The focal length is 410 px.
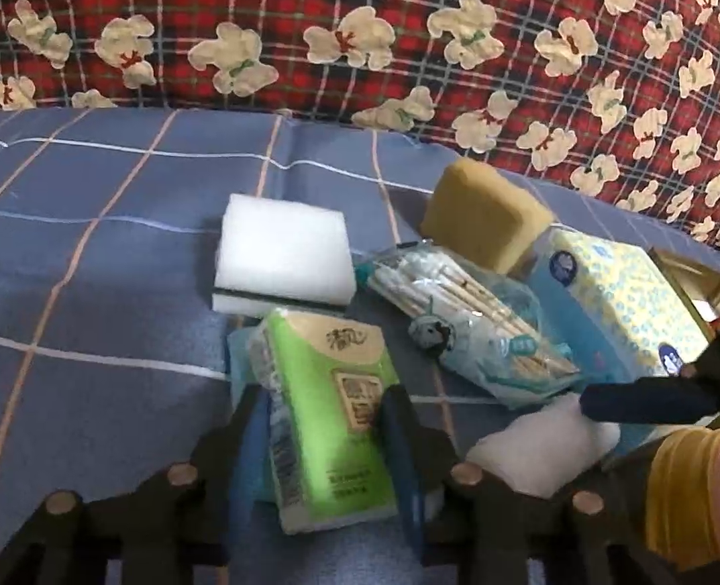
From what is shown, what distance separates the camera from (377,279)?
195 mm

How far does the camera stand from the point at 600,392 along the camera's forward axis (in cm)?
13.9

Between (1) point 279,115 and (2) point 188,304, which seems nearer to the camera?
(2) point 188,304

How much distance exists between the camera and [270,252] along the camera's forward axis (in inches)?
6.40

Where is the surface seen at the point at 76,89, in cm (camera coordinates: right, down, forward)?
(-26.4, -19.5, 28.4)

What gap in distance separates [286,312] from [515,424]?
0.100m

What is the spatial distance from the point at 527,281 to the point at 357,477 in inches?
7.25

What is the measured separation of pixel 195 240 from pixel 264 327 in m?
0.100

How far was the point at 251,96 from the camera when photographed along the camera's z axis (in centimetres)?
32.4

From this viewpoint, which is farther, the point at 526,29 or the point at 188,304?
the point at 526,29

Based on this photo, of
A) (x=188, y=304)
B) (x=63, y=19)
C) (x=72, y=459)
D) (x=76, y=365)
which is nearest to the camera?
(x=72, y=459)

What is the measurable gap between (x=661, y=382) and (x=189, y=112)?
375 mm

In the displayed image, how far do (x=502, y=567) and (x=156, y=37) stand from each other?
381mm

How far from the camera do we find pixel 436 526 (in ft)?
0.228

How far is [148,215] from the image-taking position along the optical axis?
0.677 ft

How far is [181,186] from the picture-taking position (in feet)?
0.767

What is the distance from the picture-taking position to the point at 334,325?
13.5 centimetres

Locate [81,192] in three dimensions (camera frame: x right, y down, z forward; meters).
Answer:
(-0.171, -0.063, 0.206)

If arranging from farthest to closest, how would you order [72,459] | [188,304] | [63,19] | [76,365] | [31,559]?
1. [63,19]
2. [188,304]
3. [76,365]
4. [72,459]
5. [31,559]

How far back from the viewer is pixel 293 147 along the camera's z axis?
0.305 m

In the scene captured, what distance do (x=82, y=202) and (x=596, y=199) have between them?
54.0cm

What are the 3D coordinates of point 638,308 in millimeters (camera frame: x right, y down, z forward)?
(144, 8, 176)
